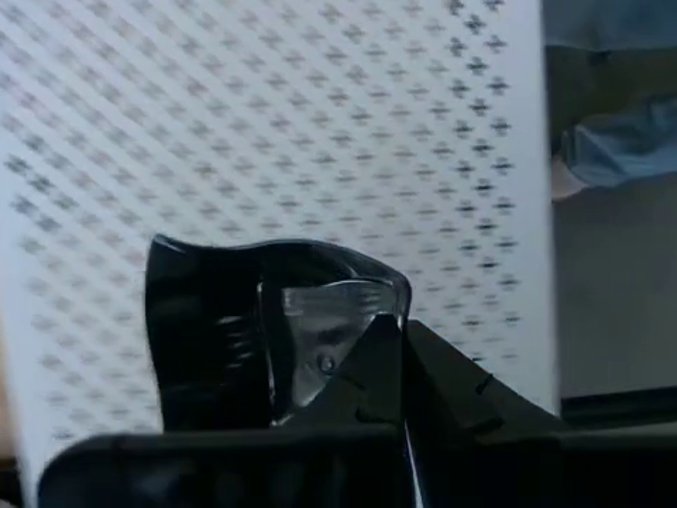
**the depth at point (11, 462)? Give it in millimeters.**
358 millimeters

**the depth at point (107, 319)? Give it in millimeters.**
190 millimeters

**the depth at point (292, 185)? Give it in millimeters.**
184 millimeters

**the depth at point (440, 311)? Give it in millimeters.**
189 millimeters

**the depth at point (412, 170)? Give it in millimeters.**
183 millimeters

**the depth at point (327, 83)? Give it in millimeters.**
179 millimeters

